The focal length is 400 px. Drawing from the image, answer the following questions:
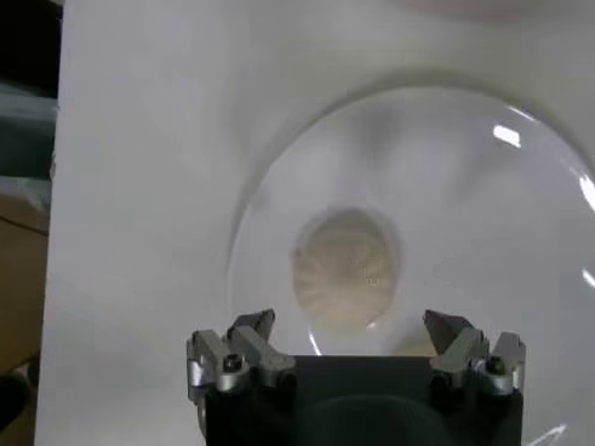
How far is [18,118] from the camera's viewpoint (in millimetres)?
816

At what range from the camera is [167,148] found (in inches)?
12.93

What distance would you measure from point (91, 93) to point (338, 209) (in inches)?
8.57

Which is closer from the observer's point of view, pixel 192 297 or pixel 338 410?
pixel 338 410

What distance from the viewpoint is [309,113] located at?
322 millimetres

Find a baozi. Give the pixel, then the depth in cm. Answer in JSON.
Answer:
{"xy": [345, 269], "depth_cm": 32.0}

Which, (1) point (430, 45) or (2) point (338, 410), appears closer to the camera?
(2) point (338, 410)

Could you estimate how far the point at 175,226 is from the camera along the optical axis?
12.99 inches

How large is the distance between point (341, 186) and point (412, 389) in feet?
0.640

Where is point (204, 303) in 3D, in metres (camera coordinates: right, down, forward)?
(-0.075, 0.066, 0.330)

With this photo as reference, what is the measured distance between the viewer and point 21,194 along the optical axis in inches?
33.46

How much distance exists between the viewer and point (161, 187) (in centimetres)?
33.0

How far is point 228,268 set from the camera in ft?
1.075

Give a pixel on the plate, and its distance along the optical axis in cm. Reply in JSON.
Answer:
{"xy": [485, 182], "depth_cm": 31.2}

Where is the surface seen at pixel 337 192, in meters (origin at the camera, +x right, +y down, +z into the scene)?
(0.032, -0.025, 0.315)

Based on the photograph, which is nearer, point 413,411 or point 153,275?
point 413,411

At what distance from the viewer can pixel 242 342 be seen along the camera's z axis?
0.553 feet

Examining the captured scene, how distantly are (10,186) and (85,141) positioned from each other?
639mm

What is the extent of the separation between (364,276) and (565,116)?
21.5cm
